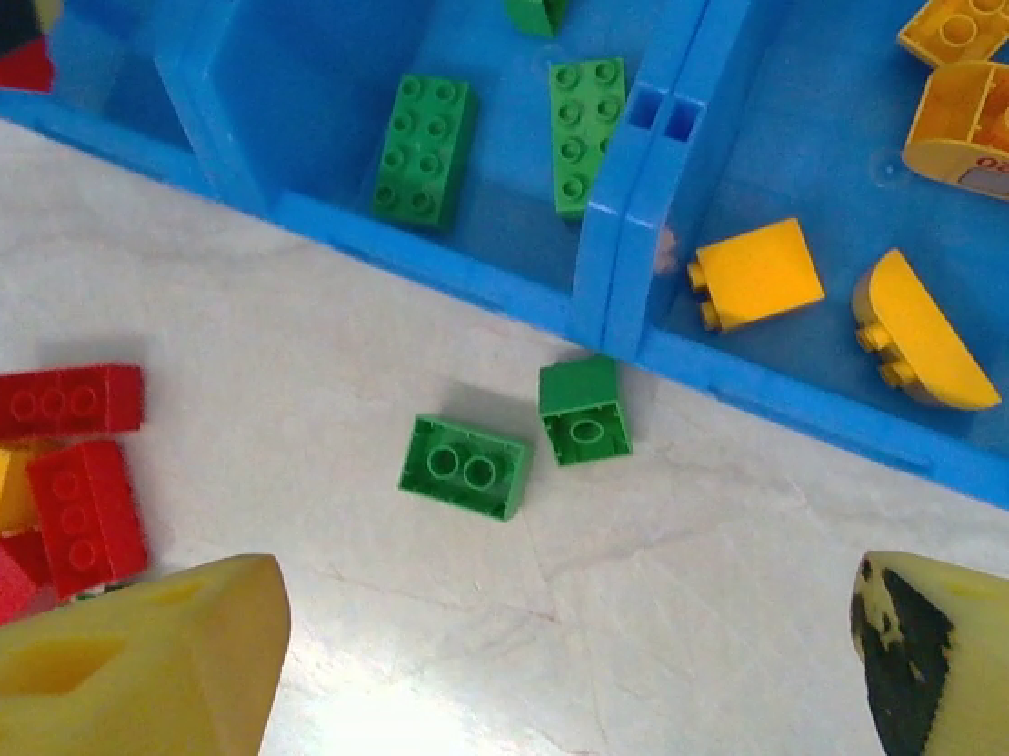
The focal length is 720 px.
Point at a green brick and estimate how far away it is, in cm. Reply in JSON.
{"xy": [475, 469], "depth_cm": 29.2}
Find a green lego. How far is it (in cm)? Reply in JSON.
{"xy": [433, 111], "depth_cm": 30.9}
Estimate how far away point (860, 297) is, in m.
0.270
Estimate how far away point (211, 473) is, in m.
0.333
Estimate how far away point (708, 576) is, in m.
0.288
